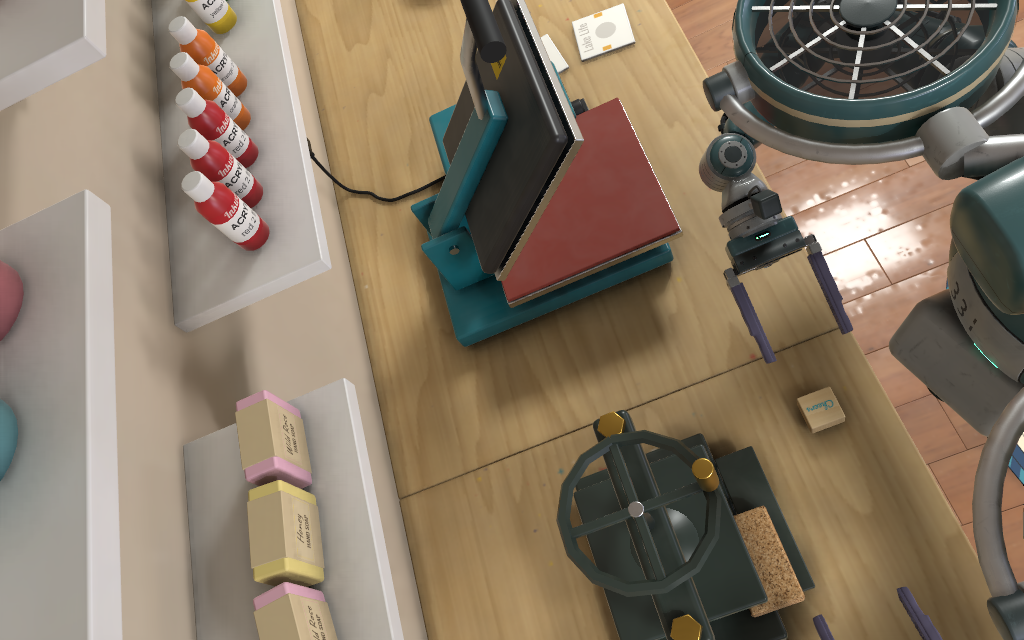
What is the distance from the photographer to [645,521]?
801mm

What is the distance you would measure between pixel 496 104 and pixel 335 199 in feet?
1.845

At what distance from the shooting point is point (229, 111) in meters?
0.877

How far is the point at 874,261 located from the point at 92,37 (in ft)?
6.204

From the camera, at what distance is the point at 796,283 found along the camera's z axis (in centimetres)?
113.8

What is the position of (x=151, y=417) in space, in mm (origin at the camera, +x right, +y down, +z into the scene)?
(-316, 85, 725)

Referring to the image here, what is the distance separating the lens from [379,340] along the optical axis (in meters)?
1.319

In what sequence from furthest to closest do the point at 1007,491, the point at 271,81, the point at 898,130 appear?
the point at 1007,491 > the point at 271,81 > the point at 898,130

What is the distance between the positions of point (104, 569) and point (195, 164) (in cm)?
50.8

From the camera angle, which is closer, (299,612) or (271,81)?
(299,612)

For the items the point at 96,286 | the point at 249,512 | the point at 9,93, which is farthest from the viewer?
the point at 249,512

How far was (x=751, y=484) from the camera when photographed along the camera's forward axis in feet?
3.332

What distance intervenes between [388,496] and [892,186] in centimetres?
158.3

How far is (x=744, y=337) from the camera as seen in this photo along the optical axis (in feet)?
3.704

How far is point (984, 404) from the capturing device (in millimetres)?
799

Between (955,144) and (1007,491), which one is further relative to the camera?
(1007,491)

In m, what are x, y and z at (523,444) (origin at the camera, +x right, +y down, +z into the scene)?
(0.016, 0.175, 1.166)

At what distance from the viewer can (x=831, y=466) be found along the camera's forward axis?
3.358ft

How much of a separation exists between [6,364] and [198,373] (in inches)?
15.82

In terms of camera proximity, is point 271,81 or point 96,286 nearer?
point 96,286

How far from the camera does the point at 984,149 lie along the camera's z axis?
66.9 cm

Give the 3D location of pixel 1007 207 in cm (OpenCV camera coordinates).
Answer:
(37.2, -8.5, 62.2)

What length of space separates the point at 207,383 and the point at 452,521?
0.444m
